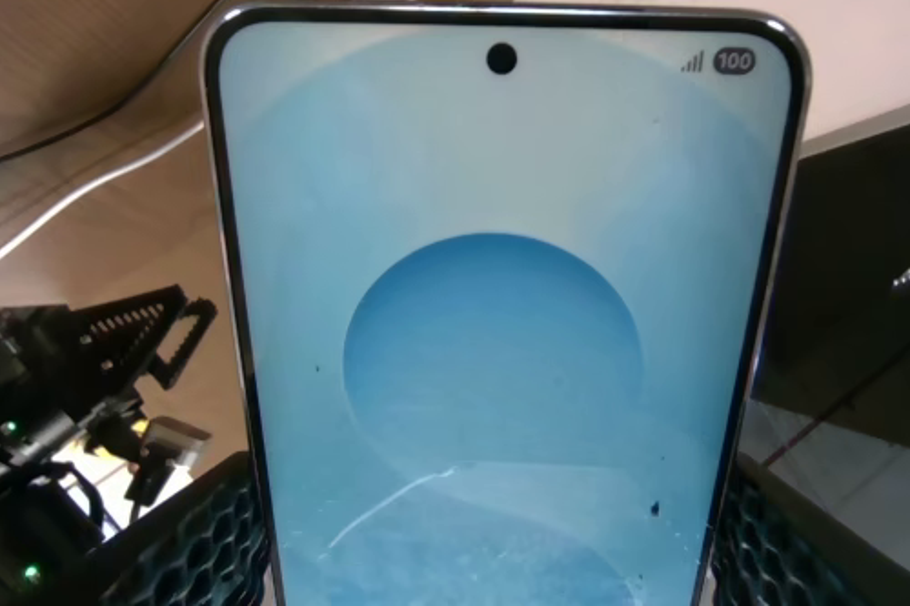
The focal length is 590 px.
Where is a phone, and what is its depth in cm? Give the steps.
Location: (503, 168)
Edge pixels: (232, 304), (765, 304)
Size in pixels = 765 - 232 = 533 px
True size ≈ 7.1 cm
Depth = focal length * true size / size in pixels = 590 * 7.1 / 533 = 7.9 cm
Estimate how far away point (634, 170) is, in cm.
7.2
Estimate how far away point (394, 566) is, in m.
0.095
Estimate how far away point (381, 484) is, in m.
0.089
